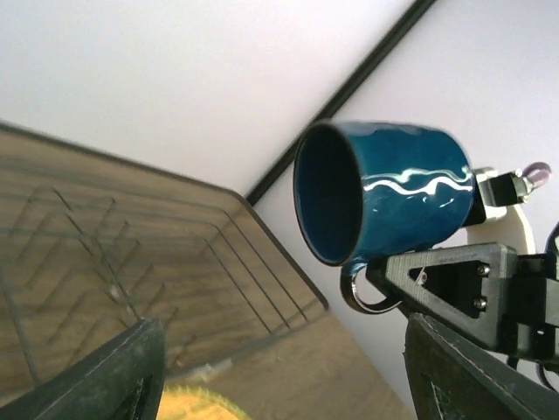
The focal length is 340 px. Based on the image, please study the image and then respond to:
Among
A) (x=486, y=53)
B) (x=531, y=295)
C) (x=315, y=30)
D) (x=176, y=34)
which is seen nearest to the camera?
(x=531, y=295)

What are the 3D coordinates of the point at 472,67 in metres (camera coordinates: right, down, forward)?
(0.419, -0.320, 0.747)

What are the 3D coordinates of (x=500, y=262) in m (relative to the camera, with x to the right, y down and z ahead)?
(0.138, 0.032, 0.215)

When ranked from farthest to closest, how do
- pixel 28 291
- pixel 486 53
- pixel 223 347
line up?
pixel 486 53, pixel 223 347, pixel 28 291

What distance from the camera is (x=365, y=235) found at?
18.1cm

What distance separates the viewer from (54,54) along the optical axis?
0.442 metres

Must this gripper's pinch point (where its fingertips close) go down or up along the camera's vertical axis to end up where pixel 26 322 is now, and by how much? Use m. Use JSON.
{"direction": "down", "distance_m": 0.058}

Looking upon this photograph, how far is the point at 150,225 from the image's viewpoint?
1.709 feet

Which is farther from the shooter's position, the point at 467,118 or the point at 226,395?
the point at 467,118

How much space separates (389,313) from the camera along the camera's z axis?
766 mm

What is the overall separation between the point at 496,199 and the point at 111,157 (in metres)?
0.574

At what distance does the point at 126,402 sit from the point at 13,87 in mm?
526

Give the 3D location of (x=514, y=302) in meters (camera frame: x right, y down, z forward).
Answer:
(0.143, 0.055, 0.210)

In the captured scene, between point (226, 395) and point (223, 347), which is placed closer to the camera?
point (226, 395)

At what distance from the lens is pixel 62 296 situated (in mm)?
329

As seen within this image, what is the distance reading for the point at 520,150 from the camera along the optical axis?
2.251ft

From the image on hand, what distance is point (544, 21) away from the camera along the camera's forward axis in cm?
69.2

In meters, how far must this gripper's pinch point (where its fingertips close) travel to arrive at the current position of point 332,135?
0.140

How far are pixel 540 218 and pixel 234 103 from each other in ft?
2.102

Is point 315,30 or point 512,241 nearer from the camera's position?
point 512,241

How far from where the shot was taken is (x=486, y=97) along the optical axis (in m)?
0.727

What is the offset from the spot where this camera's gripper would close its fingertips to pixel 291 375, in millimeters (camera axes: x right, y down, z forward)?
(11, 197, 390)

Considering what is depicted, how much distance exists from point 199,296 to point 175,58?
374 mm

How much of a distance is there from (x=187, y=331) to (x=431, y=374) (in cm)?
37.9

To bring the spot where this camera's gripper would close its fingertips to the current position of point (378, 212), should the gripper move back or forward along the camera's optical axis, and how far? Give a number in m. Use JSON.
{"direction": "forward", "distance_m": 0.081}

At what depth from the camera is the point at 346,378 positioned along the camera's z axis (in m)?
0.582

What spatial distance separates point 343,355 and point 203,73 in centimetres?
57.1
